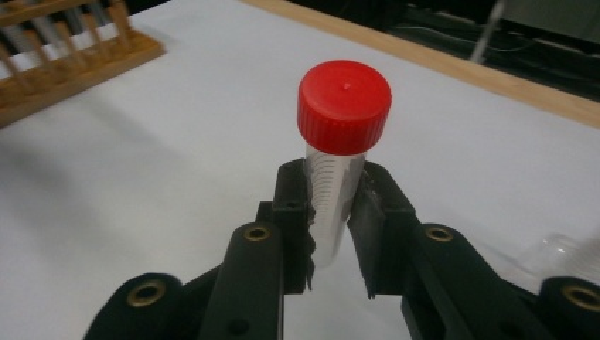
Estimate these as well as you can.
Let's figure out how wide the red cap is. I need it in centimetres. Number only.
1.6

Estimate the distance that separates the red cap at column 344, row 94 and the wooden rack at column 38, row 87. I need it in centimetres. Number only.
43.3

How far into the scene is the red cap, counting from the camera? I need it in centimetres. Number only.
5.7

